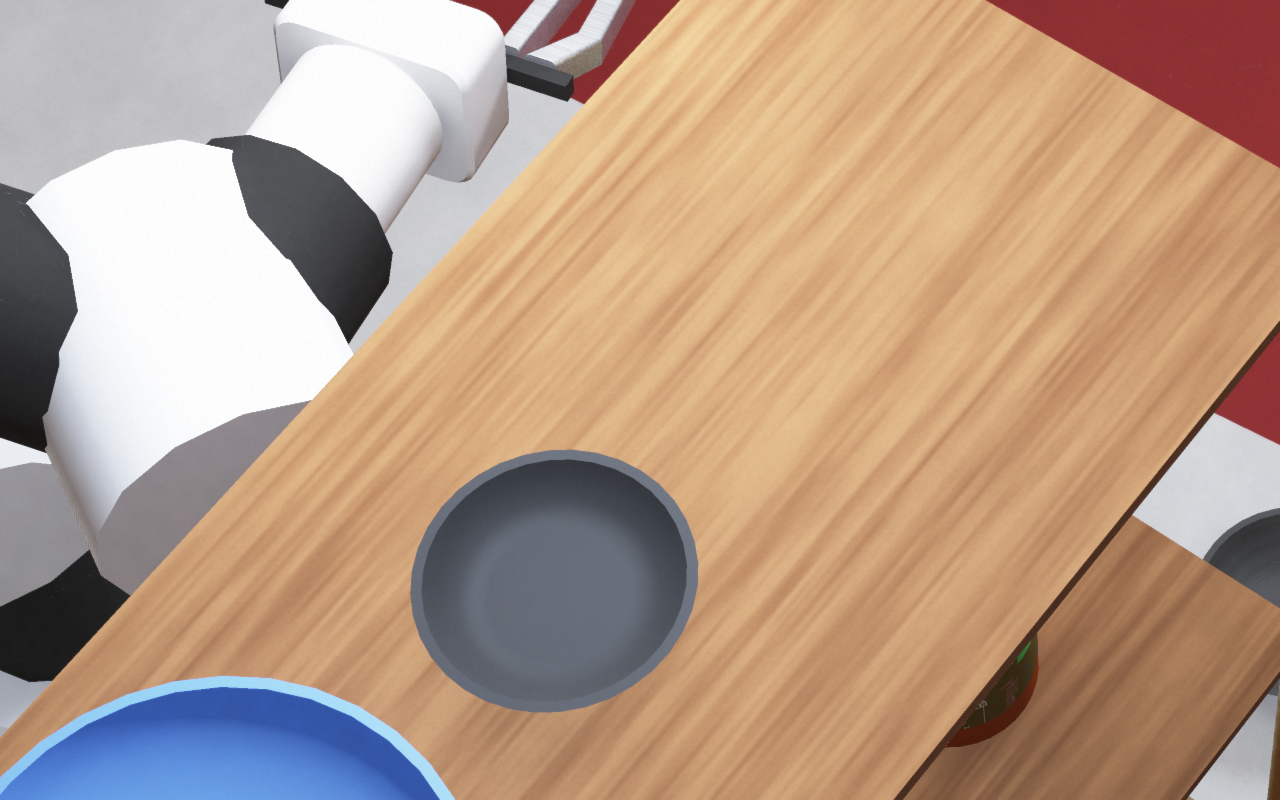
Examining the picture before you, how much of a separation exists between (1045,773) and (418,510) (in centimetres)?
31.5

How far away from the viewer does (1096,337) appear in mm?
887

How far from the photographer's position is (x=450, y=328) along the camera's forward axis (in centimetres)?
91.4

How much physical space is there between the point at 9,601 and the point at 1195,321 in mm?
622

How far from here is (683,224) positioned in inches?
36.25

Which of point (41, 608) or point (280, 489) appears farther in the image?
point (41, 608)

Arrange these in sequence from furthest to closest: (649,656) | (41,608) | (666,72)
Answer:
(41,608) > (666,72) > (649,656)

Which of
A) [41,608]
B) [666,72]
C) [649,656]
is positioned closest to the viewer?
[649,656]

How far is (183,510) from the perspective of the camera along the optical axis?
1.00 meters

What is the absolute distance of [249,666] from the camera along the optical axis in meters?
0.87

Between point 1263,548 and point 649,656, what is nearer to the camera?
point 649,656

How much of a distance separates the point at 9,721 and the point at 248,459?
1.596 ft

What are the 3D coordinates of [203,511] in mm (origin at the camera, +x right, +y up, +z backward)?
(-134, -34, -1010)

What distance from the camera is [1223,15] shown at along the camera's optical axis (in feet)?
7.79

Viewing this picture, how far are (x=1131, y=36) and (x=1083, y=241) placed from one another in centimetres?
150.8

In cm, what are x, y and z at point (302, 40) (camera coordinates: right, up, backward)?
(-11.4, 12.1, -110.8)

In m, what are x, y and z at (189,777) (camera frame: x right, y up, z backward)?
(-0.115, -0.096, -0.841)

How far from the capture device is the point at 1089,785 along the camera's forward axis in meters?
1.11

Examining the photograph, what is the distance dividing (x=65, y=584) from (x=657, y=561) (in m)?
0.58

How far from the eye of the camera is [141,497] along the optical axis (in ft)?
3.24

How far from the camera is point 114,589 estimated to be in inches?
56.39
